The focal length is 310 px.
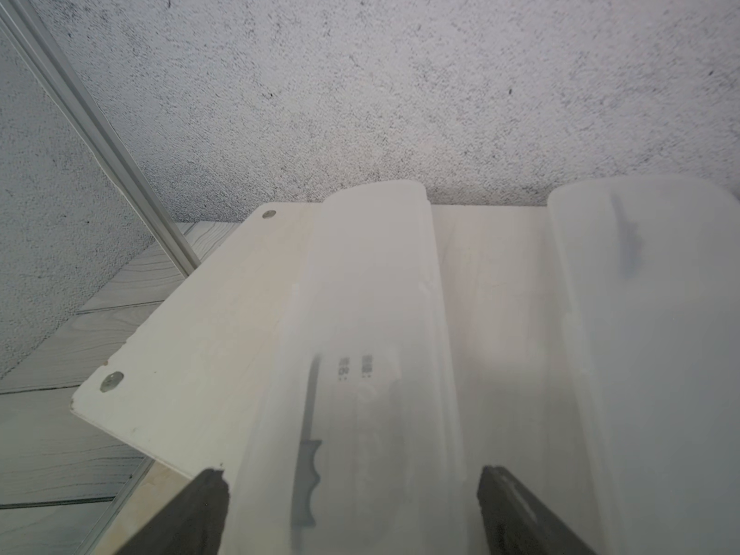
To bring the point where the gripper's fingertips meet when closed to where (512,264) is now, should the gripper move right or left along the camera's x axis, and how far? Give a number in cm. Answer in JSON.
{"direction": "right", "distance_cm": 7.9}

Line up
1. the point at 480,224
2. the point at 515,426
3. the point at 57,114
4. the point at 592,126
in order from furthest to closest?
the point at 57,114 → the point at 592,126 → the point at 480,224 → the point at 515,426

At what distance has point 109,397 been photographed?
155 millimetres

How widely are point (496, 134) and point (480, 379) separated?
247 mm

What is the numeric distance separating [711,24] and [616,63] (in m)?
0.046

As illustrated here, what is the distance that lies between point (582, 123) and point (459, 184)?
0.110 meters

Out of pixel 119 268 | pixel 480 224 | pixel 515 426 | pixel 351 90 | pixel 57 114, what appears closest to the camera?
pixel 515 426

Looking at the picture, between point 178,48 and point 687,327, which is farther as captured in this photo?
point 178,48

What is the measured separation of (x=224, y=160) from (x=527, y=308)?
16.41 inches

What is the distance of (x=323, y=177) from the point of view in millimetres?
390

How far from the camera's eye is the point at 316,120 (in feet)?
1.130

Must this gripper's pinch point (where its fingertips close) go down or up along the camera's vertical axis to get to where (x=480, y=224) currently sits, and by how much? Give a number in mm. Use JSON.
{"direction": "up", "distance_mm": 85}

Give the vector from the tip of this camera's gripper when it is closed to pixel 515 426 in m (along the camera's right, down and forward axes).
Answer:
(0.059, -0.003, 0.025)

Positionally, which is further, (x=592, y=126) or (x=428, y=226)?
(x=592, y=126)

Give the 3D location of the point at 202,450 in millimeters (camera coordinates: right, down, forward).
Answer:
(-72, 70, 127)

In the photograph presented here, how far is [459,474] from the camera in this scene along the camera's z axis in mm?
94

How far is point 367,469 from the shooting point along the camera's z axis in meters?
0.097

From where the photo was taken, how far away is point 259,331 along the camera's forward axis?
0.559 feet

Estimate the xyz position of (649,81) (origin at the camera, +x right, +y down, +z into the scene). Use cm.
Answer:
(20.4, -13.4, 24.7)

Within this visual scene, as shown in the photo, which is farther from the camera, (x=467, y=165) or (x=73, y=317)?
(x=73, y=317)

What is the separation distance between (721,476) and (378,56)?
0.323m

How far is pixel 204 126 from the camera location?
395 mm

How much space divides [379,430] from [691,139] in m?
0.323

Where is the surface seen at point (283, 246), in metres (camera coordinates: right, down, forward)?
(-0.064, -0.021, 0.226)

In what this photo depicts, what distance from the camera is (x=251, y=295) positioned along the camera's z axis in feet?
0.633

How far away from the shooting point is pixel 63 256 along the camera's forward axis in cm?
42.3

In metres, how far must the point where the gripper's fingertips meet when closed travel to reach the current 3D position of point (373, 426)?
0.017
